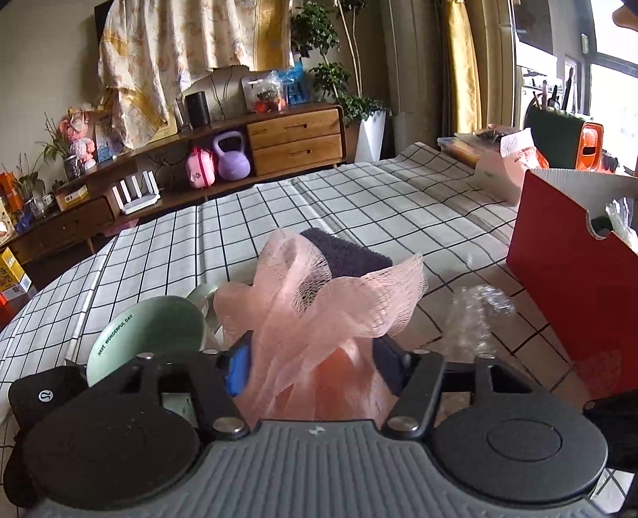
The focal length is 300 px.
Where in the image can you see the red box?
(574, 279)

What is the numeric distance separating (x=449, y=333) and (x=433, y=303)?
4.1cm

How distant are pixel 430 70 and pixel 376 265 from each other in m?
1.632

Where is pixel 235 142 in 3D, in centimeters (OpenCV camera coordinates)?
(-42.0, -64.0, 143.5)

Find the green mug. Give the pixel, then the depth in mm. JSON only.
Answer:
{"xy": [147, 335], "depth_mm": 182}

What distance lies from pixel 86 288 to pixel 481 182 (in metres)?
0.604

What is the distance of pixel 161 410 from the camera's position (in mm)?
61

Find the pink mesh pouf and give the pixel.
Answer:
[319, 310]

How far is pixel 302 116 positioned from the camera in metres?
1.405

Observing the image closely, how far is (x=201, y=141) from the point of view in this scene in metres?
1.404

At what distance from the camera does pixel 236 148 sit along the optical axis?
1446 millimetres

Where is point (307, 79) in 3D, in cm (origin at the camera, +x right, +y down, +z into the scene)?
(-5.4, -111.7, 155.6)

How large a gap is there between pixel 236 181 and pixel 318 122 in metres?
0.531

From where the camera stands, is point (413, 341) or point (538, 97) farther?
point (538, 97)

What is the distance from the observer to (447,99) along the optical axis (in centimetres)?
136.0

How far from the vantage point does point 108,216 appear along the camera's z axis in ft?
4.386

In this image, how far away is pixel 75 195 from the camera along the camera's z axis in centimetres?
122.7

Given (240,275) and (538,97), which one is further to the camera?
(538,97)

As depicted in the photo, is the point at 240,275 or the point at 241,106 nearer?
the point at 240,275

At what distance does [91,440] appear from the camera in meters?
0.046
